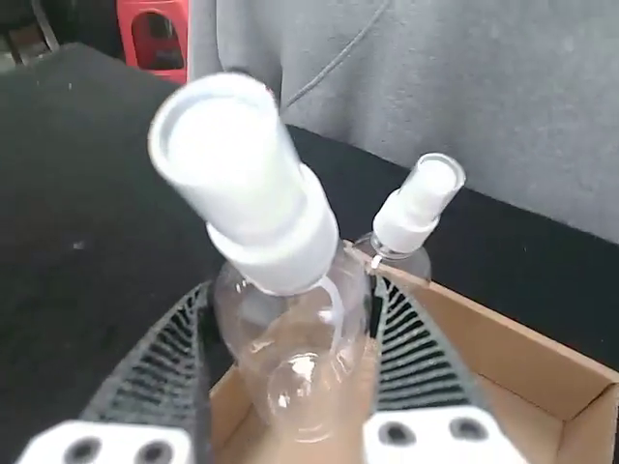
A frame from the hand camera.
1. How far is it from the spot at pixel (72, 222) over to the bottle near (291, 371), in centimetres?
30.0 centimetres
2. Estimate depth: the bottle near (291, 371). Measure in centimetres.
12.1 centimetres
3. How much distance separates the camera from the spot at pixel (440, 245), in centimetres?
33.7 centimetres
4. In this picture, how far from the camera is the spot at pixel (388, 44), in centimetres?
41.0 centimetres
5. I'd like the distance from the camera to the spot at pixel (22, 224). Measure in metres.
0.352 metres
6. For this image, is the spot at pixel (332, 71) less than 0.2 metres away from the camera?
no
